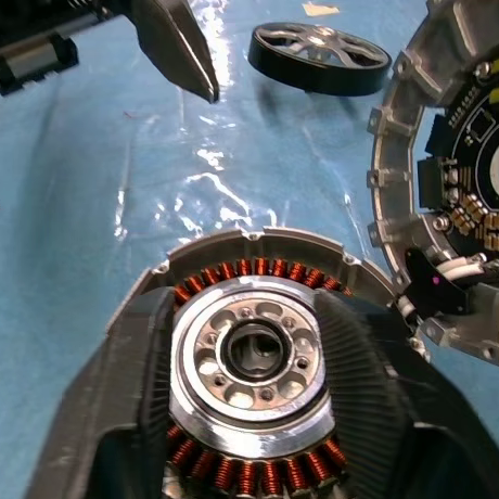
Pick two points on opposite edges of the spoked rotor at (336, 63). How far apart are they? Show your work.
Physical span ≈ 8.2 cm
Endpoints: (249, 45), (385, 74)
Apparent span = √((385 - 249)² + (74 - 45)²) = 139 px
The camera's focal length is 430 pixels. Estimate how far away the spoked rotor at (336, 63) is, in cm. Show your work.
Depth = focal length × physical span / apparent span = 430 × 8.2 / 139 = 25.4 cm
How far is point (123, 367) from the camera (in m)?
0.067
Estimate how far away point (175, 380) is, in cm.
12.6
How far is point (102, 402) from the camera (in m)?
0.061
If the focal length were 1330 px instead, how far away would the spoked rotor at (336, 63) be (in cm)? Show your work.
Depth = focal length × physical span / apparent span = 1330 × 8.2 / 139 = 78.5 cm
